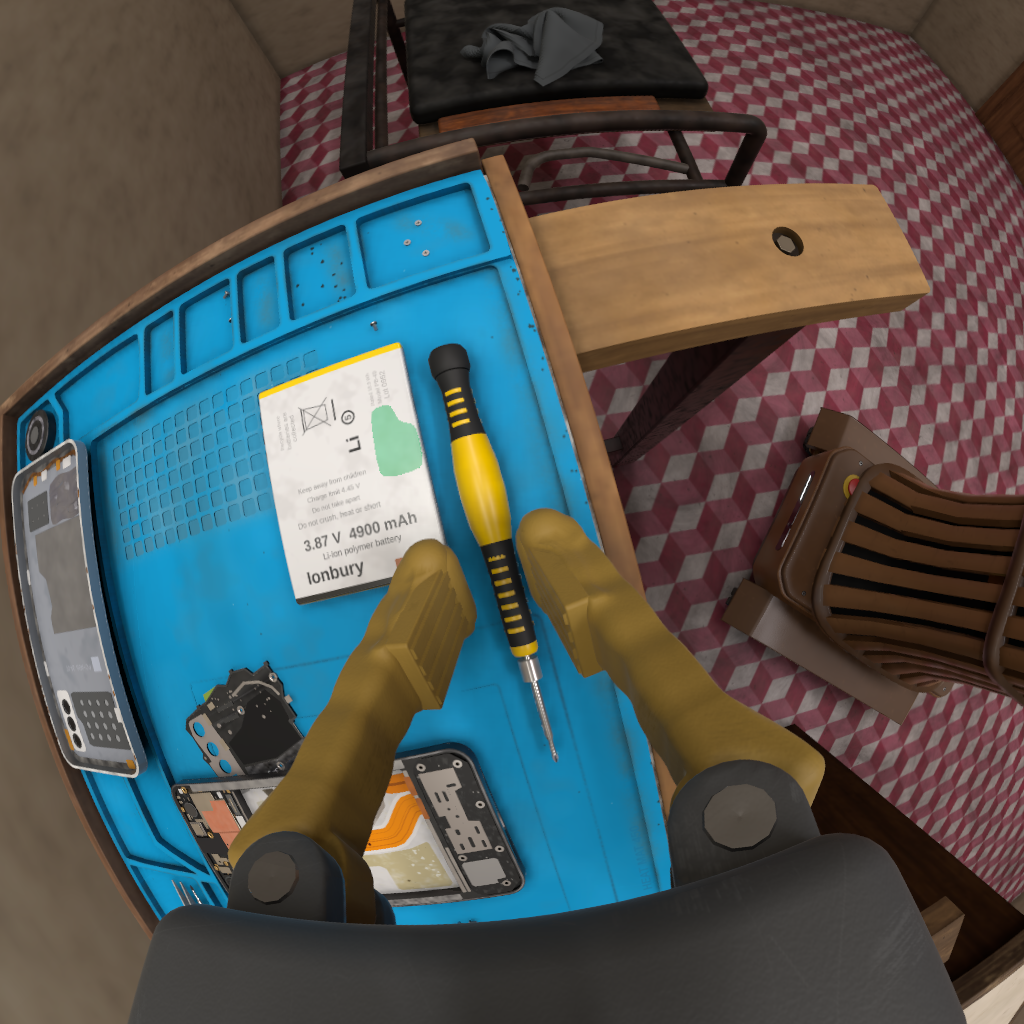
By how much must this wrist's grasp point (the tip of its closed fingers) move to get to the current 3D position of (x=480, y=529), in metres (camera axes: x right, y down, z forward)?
(-0.005, -0.011, 0.013)

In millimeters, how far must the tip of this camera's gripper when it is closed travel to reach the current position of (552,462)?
44

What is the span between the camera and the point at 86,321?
14.67 inches

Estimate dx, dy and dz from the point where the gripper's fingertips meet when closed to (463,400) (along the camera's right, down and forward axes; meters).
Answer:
(-0.011, -0.051, 0.015)

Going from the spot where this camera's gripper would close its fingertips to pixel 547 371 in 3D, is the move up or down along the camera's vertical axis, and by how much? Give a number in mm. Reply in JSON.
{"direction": "up", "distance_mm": 63}

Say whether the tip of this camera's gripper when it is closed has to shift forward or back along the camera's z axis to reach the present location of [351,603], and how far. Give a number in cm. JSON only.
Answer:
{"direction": "forward", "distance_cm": 2.8}

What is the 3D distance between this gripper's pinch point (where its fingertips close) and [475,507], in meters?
0.022

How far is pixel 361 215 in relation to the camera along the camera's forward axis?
163 mm

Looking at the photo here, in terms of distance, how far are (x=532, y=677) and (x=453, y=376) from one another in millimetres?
99

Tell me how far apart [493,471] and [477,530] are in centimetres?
1.9

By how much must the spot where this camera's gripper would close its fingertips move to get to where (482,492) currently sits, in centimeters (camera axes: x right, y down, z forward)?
(-0.4, -2.2, 1.1)

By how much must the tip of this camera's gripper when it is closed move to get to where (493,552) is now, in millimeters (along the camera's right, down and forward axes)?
(-1, -4, 13)

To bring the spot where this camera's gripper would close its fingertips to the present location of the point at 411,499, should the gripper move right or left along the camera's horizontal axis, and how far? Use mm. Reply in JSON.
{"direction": "left", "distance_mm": 29}

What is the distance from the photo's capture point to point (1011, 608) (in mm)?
334

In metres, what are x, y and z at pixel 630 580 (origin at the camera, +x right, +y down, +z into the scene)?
(0.040, 0.023, 0.158)

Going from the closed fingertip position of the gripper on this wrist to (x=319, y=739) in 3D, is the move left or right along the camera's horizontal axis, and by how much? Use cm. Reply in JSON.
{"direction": "left", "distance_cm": 3.1}

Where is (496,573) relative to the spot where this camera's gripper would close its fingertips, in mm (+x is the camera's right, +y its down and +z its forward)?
(0, 3, 13)

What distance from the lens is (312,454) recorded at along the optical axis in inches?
6.35

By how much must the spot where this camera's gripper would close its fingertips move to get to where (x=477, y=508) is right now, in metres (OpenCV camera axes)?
(-0.006, -0.017, 0.012)
